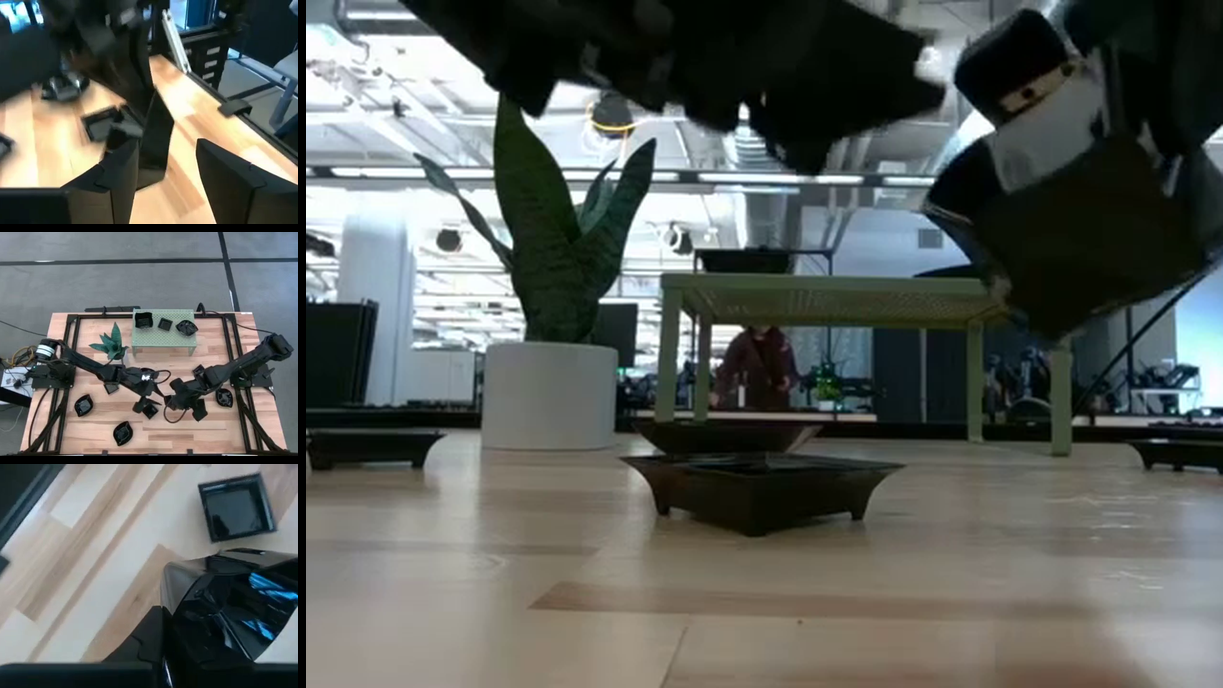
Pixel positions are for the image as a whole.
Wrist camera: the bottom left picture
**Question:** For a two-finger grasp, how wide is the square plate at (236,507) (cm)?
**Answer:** 6.2

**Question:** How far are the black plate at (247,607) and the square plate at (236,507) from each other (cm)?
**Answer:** 15.1

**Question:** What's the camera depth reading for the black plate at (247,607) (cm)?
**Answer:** 10.8

